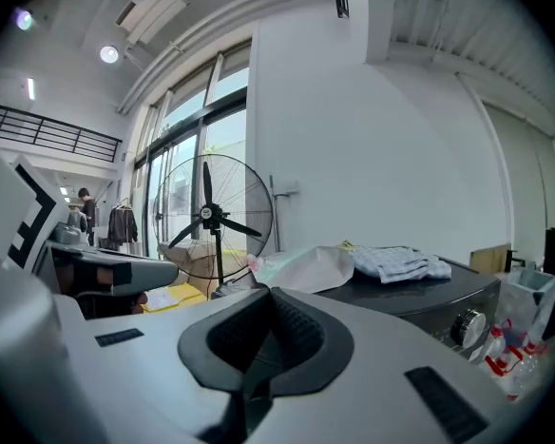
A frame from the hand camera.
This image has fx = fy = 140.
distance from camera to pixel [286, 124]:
0.95 m
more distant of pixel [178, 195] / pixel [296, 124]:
pixel [178, 195]
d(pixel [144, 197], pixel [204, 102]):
1.98 m
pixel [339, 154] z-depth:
0.83 m
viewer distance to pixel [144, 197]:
2.08 m
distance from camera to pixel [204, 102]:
1.57 m
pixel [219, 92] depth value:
1.57 m
